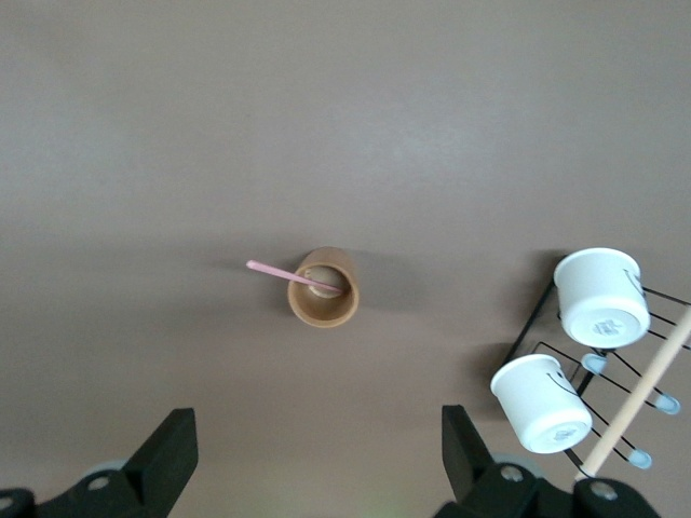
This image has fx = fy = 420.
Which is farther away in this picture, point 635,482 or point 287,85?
point 635,482
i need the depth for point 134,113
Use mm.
564
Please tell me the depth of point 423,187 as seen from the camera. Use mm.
581
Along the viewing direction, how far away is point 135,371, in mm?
634
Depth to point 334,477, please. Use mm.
668
